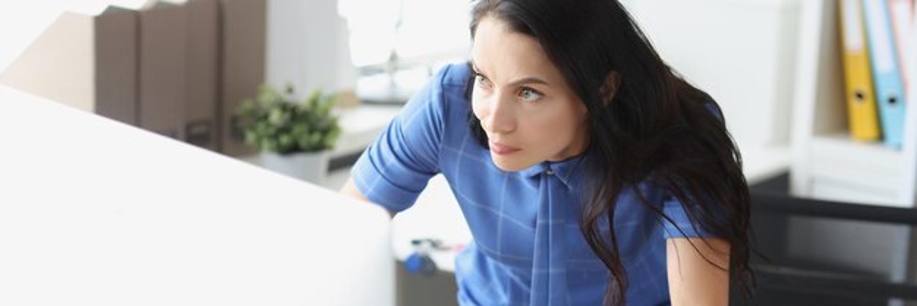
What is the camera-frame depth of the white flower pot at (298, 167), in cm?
247.3
